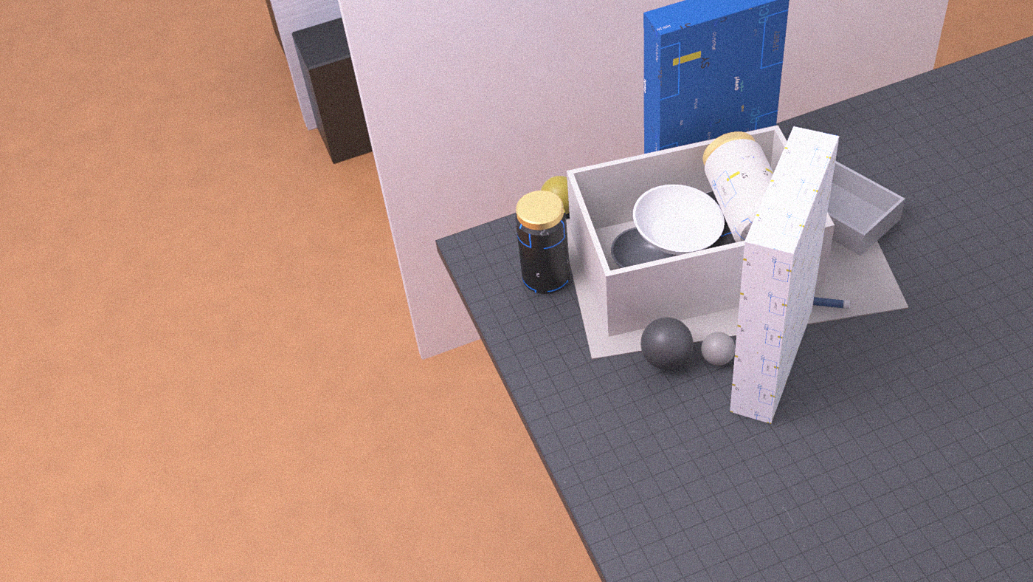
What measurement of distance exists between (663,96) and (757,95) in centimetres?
15.1

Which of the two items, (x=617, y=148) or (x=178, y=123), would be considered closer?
(x=617, y=148)

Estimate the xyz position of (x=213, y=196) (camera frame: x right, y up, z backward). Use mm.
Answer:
(-697, 217, -2775)

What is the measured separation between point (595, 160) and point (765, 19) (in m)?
0.658

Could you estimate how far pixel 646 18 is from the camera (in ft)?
5.133

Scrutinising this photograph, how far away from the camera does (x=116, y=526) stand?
7.256 ft

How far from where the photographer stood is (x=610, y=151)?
2.198 meters

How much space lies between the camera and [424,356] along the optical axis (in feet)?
7.886

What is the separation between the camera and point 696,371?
154.6cm

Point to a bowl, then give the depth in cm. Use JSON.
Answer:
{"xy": [678, 218], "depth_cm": 163.1}

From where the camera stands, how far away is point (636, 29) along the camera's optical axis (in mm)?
2021

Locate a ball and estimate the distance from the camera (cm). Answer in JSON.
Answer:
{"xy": [718, 348], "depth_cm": 152.0}

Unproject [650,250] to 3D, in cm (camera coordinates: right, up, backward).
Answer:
(18.7, 5.7, -167.9)

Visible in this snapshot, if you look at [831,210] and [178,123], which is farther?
[178,123]

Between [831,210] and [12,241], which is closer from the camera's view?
[831,210]

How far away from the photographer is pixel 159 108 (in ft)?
9.858

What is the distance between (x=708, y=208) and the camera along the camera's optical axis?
1.619m

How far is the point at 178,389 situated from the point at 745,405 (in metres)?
1.339

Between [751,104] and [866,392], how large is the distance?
0.439 metres
